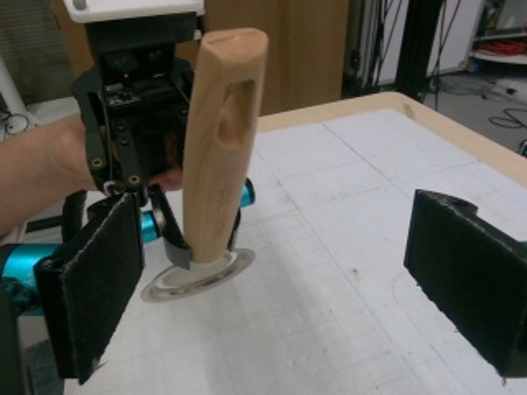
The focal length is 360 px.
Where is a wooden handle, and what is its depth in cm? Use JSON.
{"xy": [231, 63], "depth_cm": 8.0}
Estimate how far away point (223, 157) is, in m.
0.104
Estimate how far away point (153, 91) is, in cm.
21.2
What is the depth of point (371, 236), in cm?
36.9
